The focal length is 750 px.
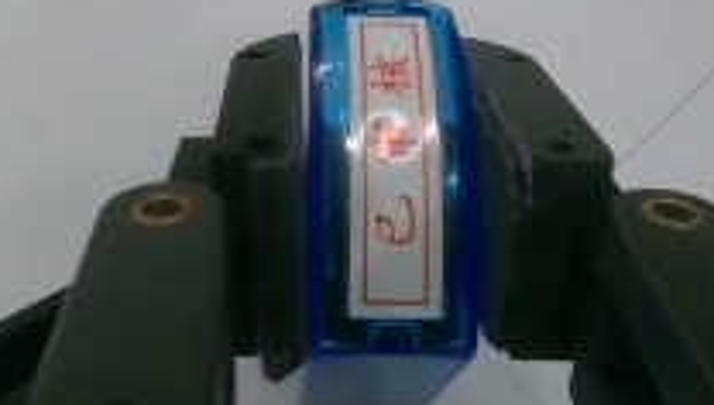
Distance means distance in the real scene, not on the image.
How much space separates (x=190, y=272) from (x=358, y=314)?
0.091 ft

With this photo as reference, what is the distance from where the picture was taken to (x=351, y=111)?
9.0 centimetres

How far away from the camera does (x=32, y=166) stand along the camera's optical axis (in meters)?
0.16

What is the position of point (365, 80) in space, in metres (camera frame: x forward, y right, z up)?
(0.090, 0.001, 0.015)

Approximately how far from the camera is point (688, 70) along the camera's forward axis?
180mm

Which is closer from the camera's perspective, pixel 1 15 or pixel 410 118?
pixel 410 118

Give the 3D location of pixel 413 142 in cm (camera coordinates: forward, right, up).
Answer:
(9.0, 0.7, 0.7)

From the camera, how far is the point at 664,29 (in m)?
0.18

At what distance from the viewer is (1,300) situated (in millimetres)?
146

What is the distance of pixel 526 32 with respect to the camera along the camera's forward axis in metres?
0.18

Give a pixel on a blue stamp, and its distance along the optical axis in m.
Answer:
[389, 200], 0.089 m

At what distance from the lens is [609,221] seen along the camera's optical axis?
0.266ft

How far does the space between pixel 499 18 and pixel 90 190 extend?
10.4 centimetres

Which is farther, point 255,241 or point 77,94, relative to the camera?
point 77,94

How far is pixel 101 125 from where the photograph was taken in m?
0.16

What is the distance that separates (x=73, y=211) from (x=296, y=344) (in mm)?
84

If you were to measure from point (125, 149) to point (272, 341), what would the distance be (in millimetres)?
86

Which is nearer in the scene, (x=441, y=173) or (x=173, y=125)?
(x=441, y=173)
